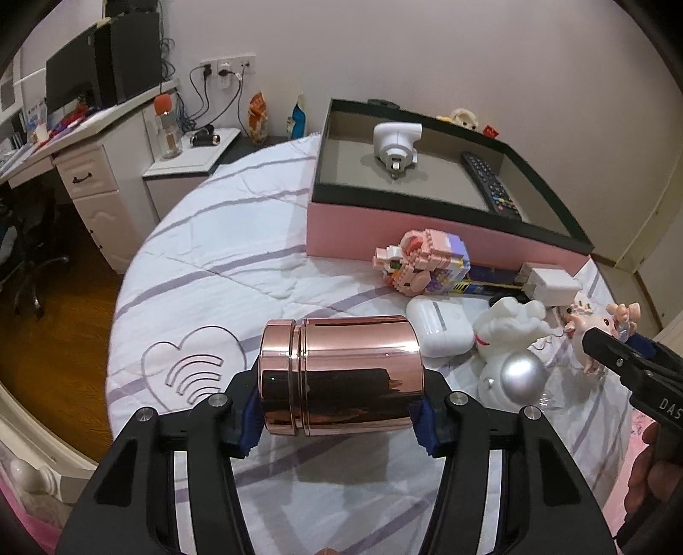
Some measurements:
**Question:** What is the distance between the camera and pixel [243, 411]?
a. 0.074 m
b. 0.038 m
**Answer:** a. 0.074 m

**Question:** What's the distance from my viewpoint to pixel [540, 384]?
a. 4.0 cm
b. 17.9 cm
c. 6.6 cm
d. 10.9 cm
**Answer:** d. 10.9 cm

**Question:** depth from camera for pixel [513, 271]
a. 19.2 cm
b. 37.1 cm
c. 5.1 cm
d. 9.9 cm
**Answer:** a. 19.2 cm

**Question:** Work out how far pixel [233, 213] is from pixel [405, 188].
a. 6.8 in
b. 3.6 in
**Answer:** a. 6.8 in

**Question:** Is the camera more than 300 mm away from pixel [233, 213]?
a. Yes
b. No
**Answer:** b. No

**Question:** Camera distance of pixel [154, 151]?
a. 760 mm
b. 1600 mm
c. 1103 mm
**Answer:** a. 760 mm

